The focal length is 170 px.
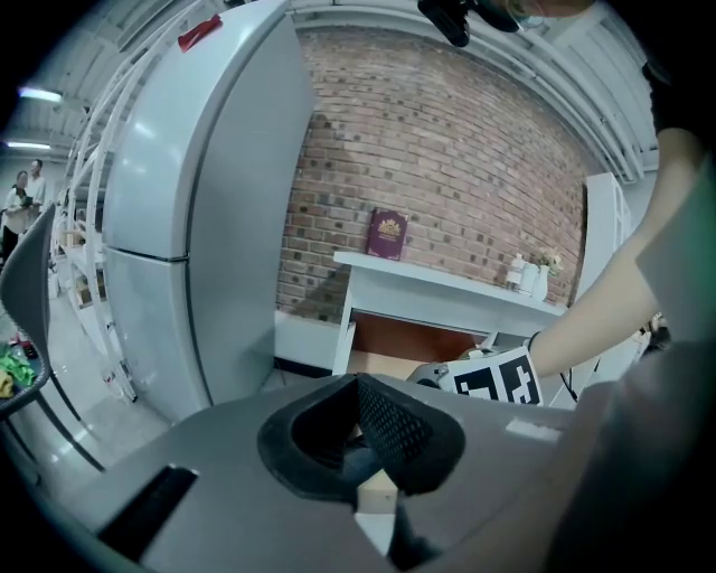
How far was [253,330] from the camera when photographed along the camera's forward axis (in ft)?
2.062

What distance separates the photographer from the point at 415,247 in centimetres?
79.1

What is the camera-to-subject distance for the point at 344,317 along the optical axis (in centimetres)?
30.5

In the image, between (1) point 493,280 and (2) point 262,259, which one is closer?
(2) point 262,259

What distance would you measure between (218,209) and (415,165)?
2.761ft

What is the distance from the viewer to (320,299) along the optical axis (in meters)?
0.862

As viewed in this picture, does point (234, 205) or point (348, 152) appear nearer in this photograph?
point (234, 205)

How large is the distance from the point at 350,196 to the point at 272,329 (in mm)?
784

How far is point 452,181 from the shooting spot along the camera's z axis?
27.90 inches

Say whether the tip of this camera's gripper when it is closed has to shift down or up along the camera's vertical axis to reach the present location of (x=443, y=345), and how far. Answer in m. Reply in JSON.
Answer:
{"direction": "down", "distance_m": 0.074}

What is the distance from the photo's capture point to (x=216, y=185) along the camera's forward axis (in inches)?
11.49

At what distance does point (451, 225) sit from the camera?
0.759 m

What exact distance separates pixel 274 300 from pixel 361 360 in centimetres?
60.4

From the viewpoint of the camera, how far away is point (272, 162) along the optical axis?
48.3cm

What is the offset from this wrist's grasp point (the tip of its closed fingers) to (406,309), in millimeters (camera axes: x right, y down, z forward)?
(83, -14, 183)

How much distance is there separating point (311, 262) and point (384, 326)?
0.605 metres

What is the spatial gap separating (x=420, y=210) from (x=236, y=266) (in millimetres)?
803

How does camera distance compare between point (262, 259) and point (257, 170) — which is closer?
point (257, 170)

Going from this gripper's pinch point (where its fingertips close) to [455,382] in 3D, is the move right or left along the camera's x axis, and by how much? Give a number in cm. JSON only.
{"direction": "right", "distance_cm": 10.0}

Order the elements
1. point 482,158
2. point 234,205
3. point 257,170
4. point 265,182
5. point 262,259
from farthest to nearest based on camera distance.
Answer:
1. point 482,158
2. point 262,259
3. point 265,182
4. point 257,170
5. point 234,205

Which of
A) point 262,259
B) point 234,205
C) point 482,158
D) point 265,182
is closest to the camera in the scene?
point 234,205

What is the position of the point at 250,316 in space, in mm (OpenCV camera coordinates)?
(-410, 113, 591)

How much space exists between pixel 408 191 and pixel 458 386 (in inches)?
32.61

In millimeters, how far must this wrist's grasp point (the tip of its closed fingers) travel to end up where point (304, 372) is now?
993

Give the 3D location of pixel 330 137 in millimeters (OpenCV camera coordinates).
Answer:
(-125, -755, 679)

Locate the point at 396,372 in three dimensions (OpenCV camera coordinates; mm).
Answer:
(95, 196, 360)

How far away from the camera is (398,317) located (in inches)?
11.94
